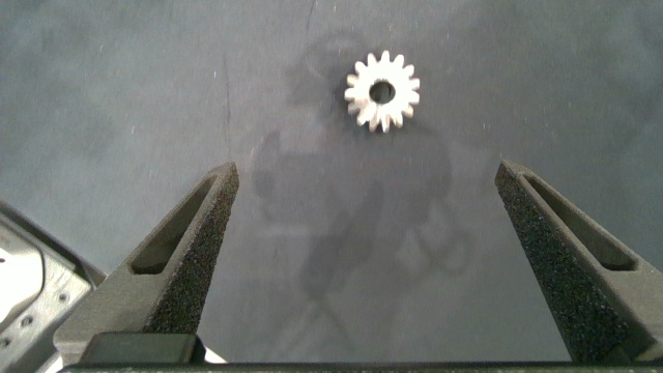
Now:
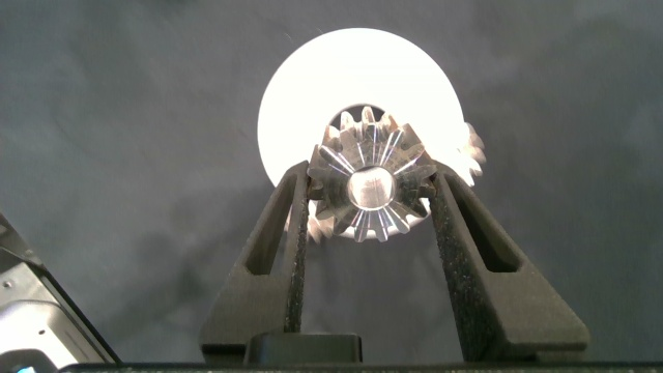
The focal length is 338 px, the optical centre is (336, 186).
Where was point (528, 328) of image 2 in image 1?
on the gripper
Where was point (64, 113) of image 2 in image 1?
out of view
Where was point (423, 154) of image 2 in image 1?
moved
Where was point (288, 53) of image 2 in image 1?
out of view
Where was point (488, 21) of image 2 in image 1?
out of view
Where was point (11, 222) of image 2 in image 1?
out of view
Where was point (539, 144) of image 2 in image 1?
out of view
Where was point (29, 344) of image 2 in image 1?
out of view
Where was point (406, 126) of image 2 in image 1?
moved
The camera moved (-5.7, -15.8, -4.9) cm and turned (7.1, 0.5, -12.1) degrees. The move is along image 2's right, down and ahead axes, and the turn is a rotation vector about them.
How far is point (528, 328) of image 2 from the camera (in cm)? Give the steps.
Same point in image 1: it moves with the camera, so can't triangulate
Depth by eye ≈ 6.4 cm
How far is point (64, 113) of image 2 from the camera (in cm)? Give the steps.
Same point in image 1: out of view, so can't triangulate
Depth by eye ≈ 25.4 cm
